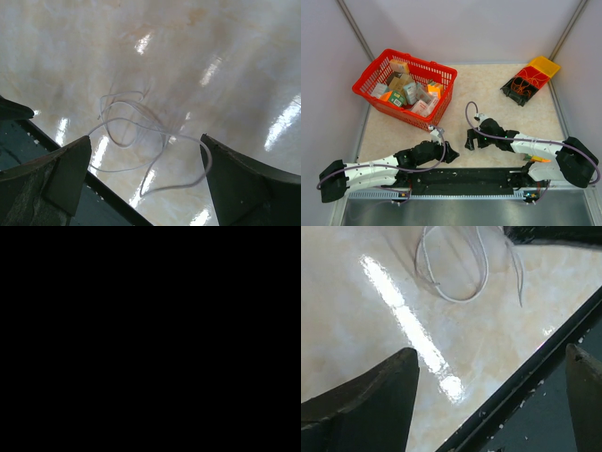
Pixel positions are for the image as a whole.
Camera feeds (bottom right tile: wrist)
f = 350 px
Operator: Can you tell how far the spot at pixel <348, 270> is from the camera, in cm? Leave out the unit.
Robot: 19.2
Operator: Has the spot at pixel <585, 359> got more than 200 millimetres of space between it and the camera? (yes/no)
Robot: no
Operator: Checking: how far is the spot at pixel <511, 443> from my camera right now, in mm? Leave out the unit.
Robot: 239
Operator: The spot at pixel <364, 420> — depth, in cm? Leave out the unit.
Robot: 9.3
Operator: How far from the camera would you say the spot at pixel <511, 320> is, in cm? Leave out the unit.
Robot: 24.5
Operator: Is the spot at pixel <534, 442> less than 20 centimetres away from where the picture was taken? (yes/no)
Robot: no
